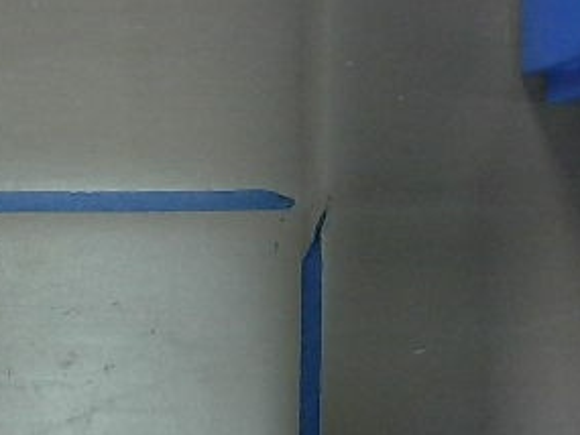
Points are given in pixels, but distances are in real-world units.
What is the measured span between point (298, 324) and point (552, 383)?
127mm

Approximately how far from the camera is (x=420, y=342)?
1.538 feet

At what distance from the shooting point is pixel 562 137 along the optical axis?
467 millimetres

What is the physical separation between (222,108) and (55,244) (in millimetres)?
107

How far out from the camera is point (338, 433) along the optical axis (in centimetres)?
47.0

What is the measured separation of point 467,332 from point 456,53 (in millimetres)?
134

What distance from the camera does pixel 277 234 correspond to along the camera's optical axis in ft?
1.52

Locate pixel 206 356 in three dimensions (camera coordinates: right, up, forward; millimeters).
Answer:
(-42, -70, 466)

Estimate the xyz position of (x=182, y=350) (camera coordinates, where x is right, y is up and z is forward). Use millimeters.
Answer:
(-54, -67, 466)

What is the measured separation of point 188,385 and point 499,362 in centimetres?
15.3

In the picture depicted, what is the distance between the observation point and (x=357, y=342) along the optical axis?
0.47 meters

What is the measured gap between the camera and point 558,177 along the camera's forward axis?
0.47 metres

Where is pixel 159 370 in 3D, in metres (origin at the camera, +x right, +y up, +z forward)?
(-0.065, -0.077, 0.466)

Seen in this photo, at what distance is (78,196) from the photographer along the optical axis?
46.2 cm

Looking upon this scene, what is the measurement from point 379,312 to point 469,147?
9.0 centimetres

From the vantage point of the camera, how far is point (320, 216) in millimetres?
465

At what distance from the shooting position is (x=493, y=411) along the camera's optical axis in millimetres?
471

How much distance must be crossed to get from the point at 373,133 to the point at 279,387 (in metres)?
0.13
